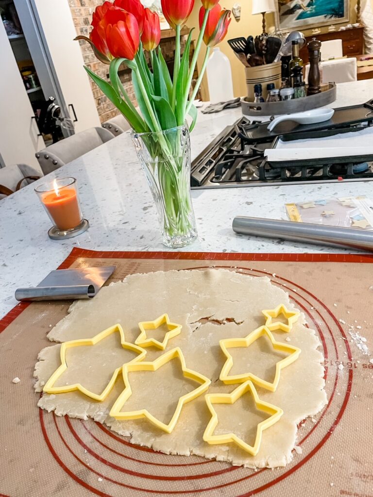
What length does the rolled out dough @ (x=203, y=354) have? about 36.9 centimeters
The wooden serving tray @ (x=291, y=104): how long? about 30.1 centimeters
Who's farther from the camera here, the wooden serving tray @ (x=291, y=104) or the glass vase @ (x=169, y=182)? the wooden serving tray
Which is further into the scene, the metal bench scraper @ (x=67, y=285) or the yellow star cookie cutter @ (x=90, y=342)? the metal bench scraper
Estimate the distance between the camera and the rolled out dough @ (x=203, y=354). about 66.2 centimeters
